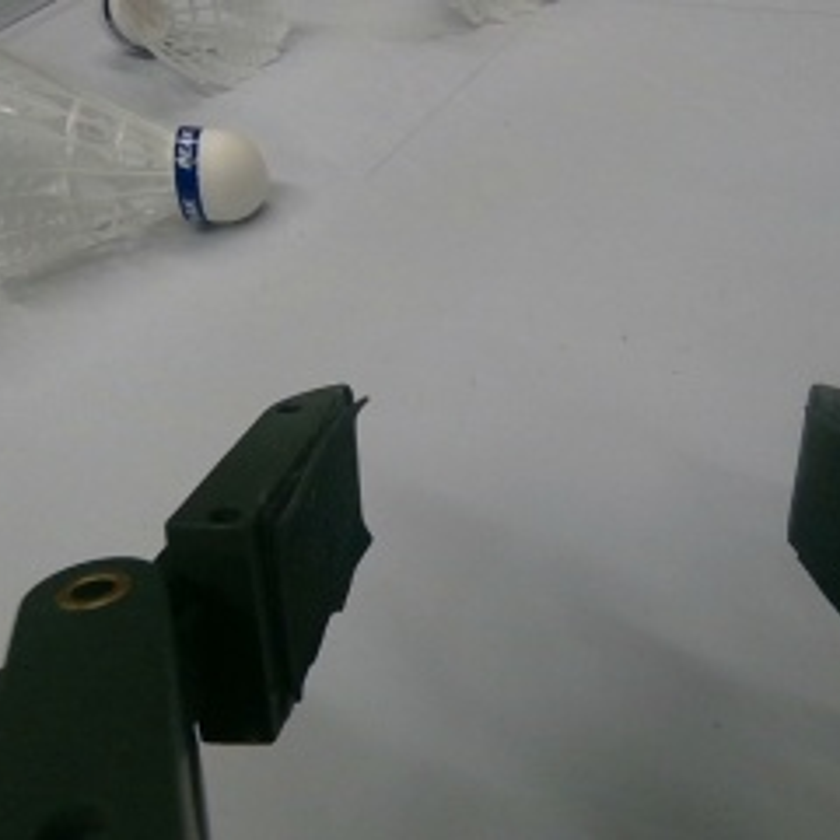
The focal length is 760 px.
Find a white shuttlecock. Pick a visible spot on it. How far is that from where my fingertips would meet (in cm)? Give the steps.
Where the fingertips would meet: pixel (576, 478), depth ≈ 11.2 cm
White shuttlecock: pixel (61, 173), depth ≈ 19.2 cm
Ahead = object depth − fingertip depth = 19.2 − 11.2 = 8.0 cm
Right of the fingertips ≈ -12.5 cm
Down from the fingertips ≈ -7.2 cm
Distance = √(ahead² + right² + down²) = √(8.0² + (-12.5)² + (-7.2)²) = 16.5 cm
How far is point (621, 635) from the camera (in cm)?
12.6
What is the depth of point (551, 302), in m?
0.18
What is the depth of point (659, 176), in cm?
21.1
